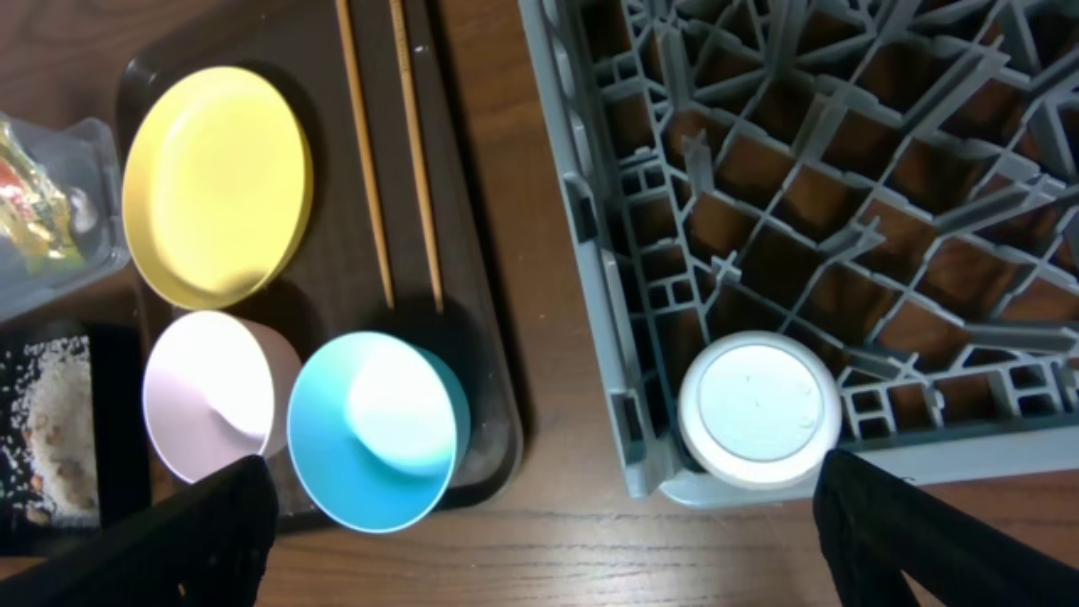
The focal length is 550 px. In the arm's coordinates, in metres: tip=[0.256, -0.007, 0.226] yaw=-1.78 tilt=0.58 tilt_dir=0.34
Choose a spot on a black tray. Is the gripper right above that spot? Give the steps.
Black tray: pixel (272, 36)
Where the gripper would land: (660, 390)
Error right in the picture ≈ -0.293 m
Error up in the picture ≈ 0.256 m
Picture right, in the arm's axes = (cos(yaw), sin(yaw)) = (cos(-1.78), sin(-1.78)) = (-0.208, -0.978)
Picture up, in the arm's axes = (-sin(yaw), cos(yaw)) = (0.978, -0.208)
Move = error right * picture right + error up * picture up = -0.293 * (-0.208, -0.978) + 0.256 * (0.978, -0.208) = (0.311, 0.233) m
Target = tip + move = (0.256, -0.007) + (0.311, 0.233) = (0.567, 0.226) m
Distance to move = sqrt(0.311^2 + 0.233^2) = 0.389 m
Lined up (within 0.02 m)? 0.389 >= 0.02, so no
